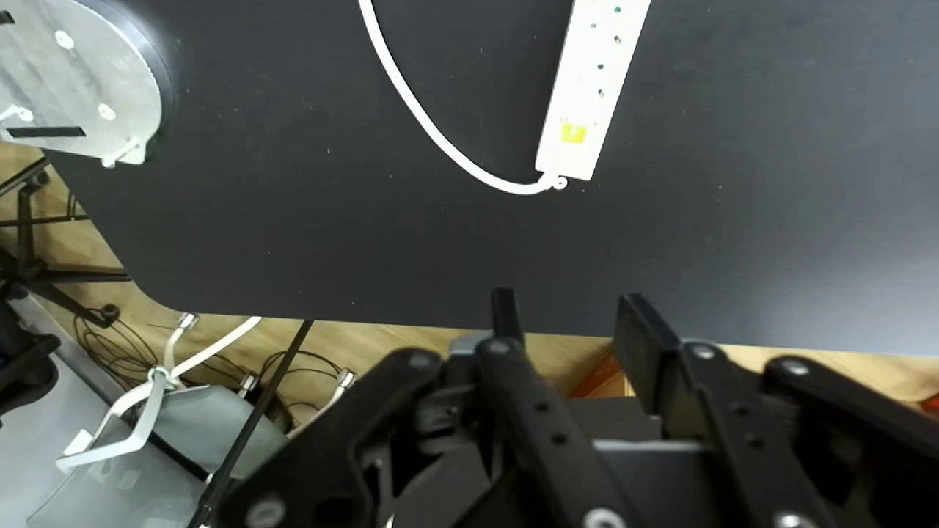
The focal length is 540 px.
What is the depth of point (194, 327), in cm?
207.5
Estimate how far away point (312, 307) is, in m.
0.706
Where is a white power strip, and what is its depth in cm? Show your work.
Location: (604, 26)
Edge pixels: (557, 73), (619, 93)
Apparent size = sqrt((619 - 557)^2 + (93 - 73)^2) = 65 px
True size ≈ 5.2 cm
Depth = focal length * true size / apparent size = 540 * 5.2 / 65 = 43.2 cm
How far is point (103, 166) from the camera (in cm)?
60.0
